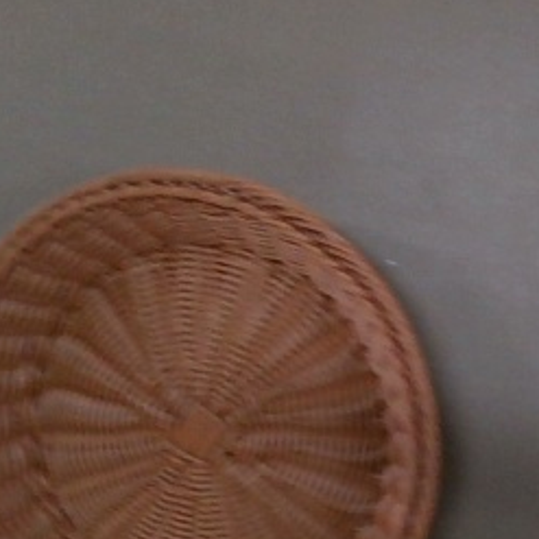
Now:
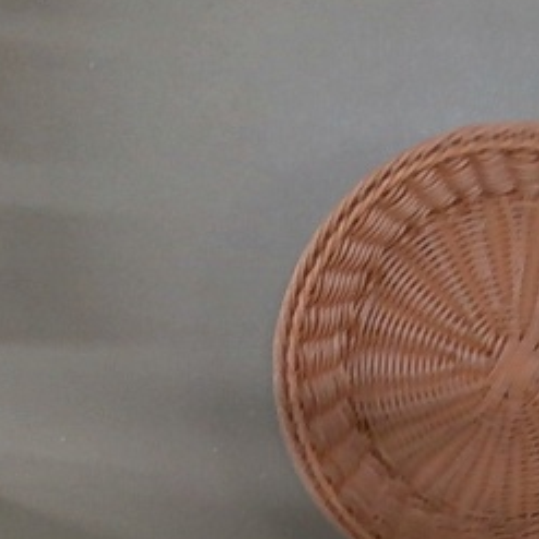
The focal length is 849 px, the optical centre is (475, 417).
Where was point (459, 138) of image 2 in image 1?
[135, 178]
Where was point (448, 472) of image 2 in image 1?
[125, 532]
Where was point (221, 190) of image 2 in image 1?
out of view
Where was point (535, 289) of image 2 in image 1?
[233, 352]
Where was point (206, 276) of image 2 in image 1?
out of view
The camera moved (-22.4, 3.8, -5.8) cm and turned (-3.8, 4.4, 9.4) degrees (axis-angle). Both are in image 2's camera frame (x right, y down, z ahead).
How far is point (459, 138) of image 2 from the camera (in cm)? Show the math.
Match in image 1: (135, 178)
Lens distortion: small
Without the rotation = (135, 178) rotated by (3.8, -4.4, -9.4) degrees = (8, 174)
Shift in x = 8 − 459 = -451 px
Pixels from centre = 8 − 475 = -467 px
Depth = (focal length × move right − pixels from centre × move ahead) ÷ shift = (849 × (-22.4) − (-467) × (-5.8)) ÷ (-451) = (-19017.6 − 2708.6) ÷ (-451) = -21726.2 ÷ (-451) = 48.2 cm
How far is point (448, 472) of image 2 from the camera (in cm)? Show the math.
Match in image 1: (125, 532)
Lens distortion: small
Without the rotation = (125, 532) rotated by (3.8, -4.4, -9.4) degrees = (70, 541)
Shift in x = 70 − 448 = -378 px
Pixels from centre = 70 − 475 = -405 px
Depth = (focal length × move right − pixels from centre × move ahead) ÷ shift = (849 × (-22.4) − (-405) × (-5.8)) ÷ (-378) = (-19017.6 − 2349) ÷ (-378) = -21366.6 ÷ (-378) = 56.5 cm
